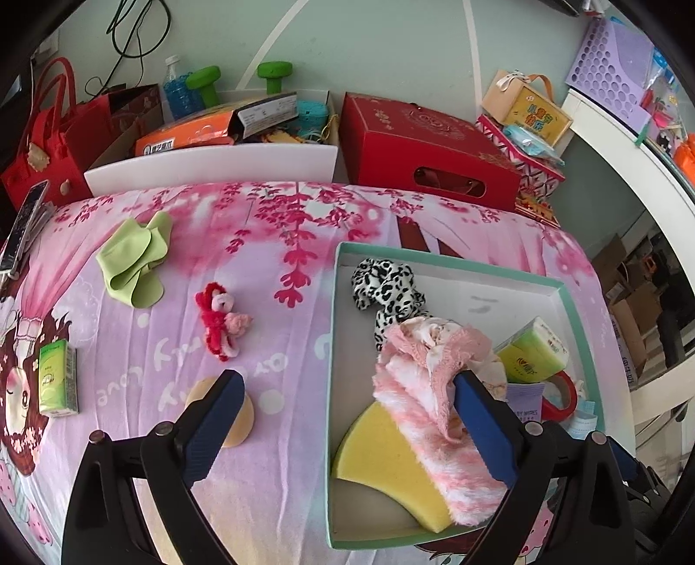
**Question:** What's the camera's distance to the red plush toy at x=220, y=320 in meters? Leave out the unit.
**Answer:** 0.177

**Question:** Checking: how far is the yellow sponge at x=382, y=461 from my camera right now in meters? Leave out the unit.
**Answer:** 0.135

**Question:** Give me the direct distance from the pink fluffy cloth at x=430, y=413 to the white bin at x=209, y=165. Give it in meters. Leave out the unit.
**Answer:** 0.353

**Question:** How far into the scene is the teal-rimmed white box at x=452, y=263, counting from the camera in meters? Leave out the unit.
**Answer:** 0.239

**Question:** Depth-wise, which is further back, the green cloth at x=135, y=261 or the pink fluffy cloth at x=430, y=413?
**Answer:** green cloth

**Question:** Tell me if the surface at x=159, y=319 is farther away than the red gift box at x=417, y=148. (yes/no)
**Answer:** No.

